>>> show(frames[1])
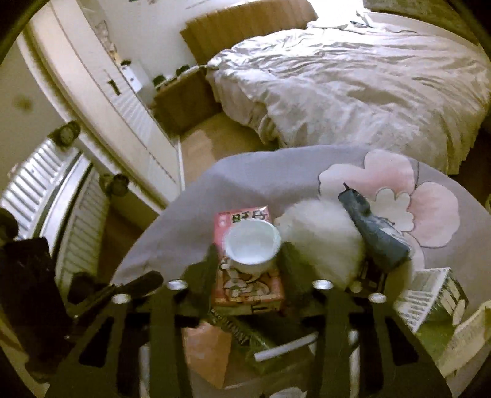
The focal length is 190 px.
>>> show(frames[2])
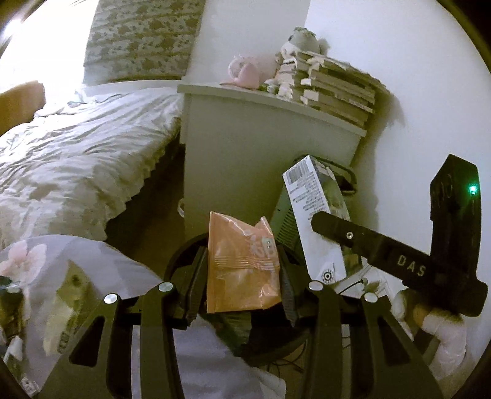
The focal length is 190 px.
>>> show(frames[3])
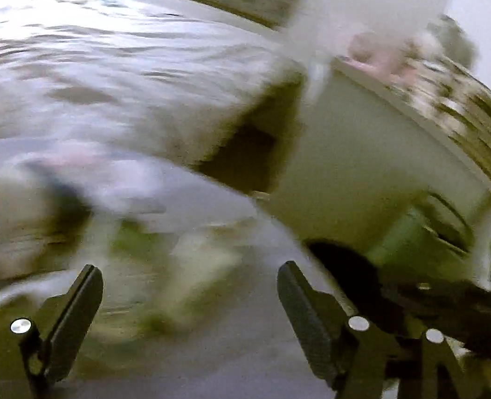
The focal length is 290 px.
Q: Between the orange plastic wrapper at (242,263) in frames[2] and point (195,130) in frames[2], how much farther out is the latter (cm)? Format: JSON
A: {"answer_cm": 38.2}
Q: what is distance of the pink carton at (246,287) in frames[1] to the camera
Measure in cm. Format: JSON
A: {"answer_cm": 10.6}
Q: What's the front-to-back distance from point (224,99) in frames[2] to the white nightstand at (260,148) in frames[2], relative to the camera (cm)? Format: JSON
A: {"answer_cm": 9.0}
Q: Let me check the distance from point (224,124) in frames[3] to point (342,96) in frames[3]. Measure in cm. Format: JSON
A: {"answer_cm": 43.4}
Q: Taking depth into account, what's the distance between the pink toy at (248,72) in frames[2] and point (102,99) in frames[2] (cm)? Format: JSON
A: {"answer_cm": 161.3}
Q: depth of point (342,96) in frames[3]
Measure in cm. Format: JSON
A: {"answer_cm": 59.5}
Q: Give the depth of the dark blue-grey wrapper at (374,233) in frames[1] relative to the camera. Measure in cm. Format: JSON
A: {"answer_cm": 10.4}
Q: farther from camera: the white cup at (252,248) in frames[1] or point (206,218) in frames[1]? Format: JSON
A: {"answer": "point (206,218) in frames[1]"}
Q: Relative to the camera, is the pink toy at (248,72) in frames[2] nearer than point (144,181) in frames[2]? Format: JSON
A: {"answer": true}
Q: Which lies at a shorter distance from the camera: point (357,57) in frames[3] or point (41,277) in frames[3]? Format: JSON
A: {"answer": "point (41,277) in frames[3]"}
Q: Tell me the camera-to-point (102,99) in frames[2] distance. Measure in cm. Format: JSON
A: {"answer_cm": 124.1}
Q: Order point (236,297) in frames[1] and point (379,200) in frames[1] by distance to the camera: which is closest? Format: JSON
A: {"answer": "point (236,297) in frames[1]"}
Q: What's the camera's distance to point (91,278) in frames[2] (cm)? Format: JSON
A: {"answer_cm": 16.6}
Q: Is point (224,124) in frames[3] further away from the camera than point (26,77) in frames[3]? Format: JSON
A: {"answer": true}
